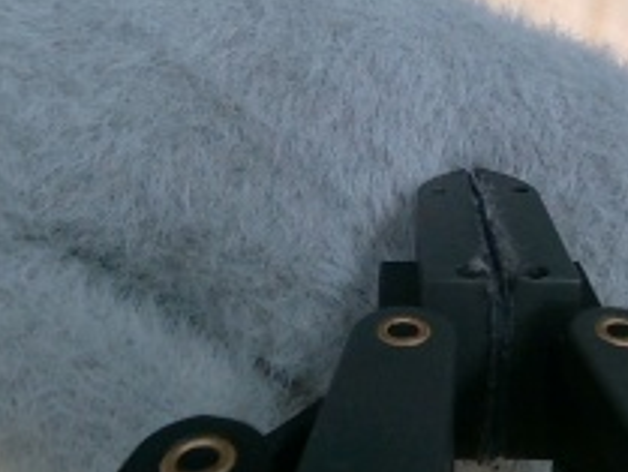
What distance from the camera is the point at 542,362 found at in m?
0.08

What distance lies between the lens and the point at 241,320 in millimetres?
96

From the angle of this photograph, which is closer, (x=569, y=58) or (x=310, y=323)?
(x=310, y=323)

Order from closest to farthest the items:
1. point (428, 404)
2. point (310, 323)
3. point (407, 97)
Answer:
point (428, 404) → point (310, 323) → point (407, 97)

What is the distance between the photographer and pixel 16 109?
0.351 feet

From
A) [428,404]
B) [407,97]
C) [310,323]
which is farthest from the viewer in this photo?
[407,97]

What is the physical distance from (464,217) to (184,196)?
0.04 m

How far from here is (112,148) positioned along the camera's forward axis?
0.10 m

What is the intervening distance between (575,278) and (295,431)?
3.7cm

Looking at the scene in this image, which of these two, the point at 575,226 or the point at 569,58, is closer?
the point at 575,226

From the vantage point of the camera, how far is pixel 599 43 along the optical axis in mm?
144

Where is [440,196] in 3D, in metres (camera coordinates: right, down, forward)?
(0.020, -0.006, 0.100)

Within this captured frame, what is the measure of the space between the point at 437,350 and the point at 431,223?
0.088 feet

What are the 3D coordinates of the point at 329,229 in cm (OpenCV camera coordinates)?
(0.3, -0.1, 10.1)

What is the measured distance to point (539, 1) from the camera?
148 millimetres

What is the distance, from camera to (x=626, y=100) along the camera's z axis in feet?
0.41

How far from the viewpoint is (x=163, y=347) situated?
95 mm

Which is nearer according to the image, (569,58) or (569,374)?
(569,374)

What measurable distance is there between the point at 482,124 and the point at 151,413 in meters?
0.07

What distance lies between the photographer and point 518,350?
0.258 feet

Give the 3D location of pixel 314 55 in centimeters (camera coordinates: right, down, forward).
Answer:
(0.0, -3.3, 12.0)

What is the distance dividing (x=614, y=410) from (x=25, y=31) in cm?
10.9

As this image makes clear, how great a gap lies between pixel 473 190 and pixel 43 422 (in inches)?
2.69
